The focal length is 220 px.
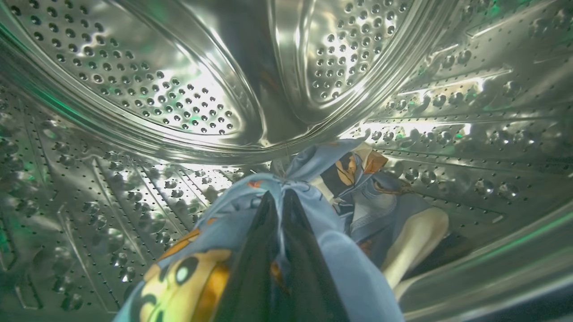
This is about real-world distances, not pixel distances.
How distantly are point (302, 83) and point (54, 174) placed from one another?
302 mm

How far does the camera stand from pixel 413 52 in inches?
10.15

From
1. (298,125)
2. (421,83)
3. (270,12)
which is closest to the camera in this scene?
(270,12)

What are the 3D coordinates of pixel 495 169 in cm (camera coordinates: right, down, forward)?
(17.2, 1.1, 17.4)

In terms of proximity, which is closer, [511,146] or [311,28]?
[511,146]

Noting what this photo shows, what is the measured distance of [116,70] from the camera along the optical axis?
236 millimetres

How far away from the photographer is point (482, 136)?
18.9cm

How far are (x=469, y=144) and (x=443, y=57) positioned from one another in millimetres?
102

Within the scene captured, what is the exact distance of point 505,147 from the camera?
0.172 meters

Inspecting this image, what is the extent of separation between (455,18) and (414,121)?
0.369 feet

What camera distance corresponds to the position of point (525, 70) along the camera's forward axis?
16.4 centimetres

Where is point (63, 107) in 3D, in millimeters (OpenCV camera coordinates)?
(-263, -58, 243)

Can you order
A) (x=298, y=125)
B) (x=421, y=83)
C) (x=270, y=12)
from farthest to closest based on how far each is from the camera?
(x=298, y=125) > (x=421, y=83) > (x=270, y=12)

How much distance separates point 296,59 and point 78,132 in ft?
0.924

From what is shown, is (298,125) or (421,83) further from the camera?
(298,125)

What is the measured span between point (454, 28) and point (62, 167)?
0.453 m

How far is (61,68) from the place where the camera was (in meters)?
0.221

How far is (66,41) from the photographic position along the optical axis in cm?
20.6

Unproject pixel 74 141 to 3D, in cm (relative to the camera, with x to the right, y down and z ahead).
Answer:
(-25.9, -1.8, 25.4)

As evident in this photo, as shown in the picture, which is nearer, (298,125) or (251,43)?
(251,43)

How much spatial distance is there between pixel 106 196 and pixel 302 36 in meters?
0.293

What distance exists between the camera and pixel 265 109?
0.973 ft

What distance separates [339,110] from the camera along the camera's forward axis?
0.330m
